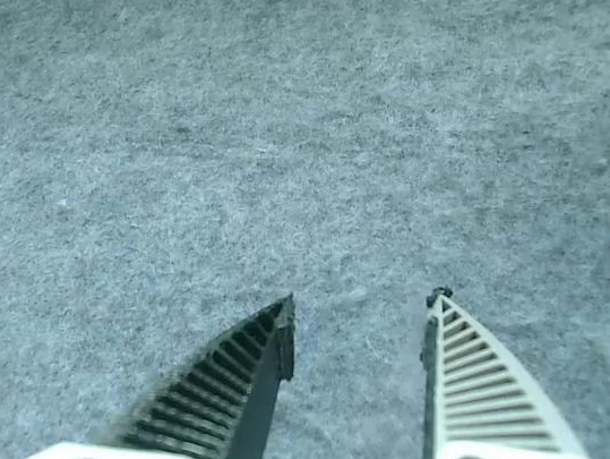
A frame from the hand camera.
Operator: 9.4 centimeters — is pixel [606, 261] closer than that to the camera?
Robot: no
Operator: Tell me the distance from the camera to pixel [174, 396]. (in centimetres) Round it. Digits only.
Robot: 9
Operator: What's the distance from my viewpoint to pixel [284, 202], in centimetres? Round it. Digits only.
Robot: 19
Operator: distance from camera to pixel [327, 322], in centimetres? Round it. Digits only.
Robot: 17
